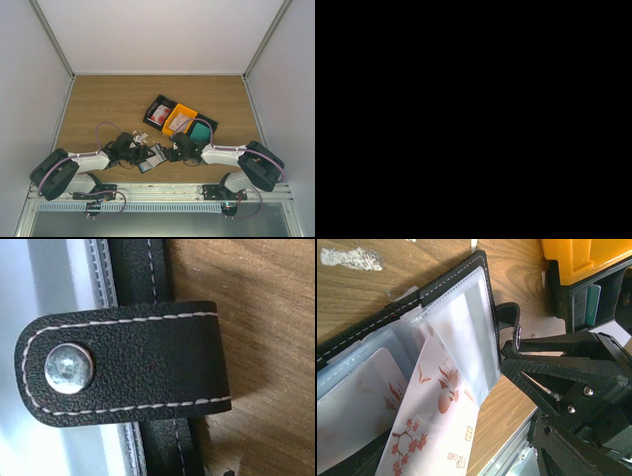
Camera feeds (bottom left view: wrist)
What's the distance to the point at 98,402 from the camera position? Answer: 3.2 inches
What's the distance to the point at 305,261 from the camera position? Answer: 3.4 inches
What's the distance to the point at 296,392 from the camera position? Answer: 3.5 inches
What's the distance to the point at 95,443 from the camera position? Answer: 4.0 inches
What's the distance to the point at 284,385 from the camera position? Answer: 3.5 inches
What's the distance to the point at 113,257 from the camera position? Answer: 4.0 inches
